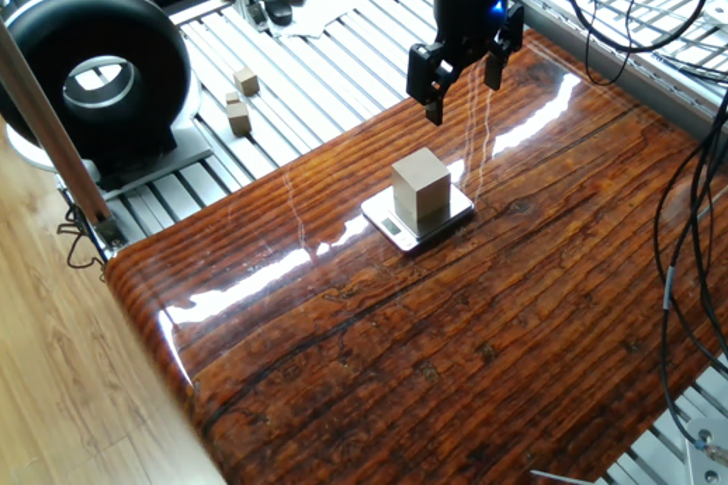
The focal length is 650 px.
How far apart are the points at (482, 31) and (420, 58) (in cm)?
6.5
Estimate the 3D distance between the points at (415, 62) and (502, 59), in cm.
11.9
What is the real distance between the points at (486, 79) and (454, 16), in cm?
15.0
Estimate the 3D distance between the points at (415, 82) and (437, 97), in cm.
2.9
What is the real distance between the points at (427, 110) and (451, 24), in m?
0.106
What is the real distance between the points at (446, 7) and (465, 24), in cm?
2.4
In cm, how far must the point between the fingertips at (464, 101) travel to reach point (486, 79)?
4.4
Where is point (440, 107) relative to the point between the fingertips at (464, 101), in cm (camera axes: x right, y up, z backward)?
-2.7, -1.5, 4.3
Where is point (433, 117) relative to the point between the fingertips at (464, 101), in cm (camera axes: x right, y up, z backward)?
-3.5, -2.4, 3.4
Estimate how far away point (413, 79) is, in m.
0.669
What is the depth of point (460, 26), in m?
0.623
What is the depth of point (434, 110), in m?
0.703
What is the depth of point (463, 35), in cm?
64.9
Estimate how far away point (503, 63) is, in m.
0.730
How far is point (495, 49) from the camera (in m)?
0.691
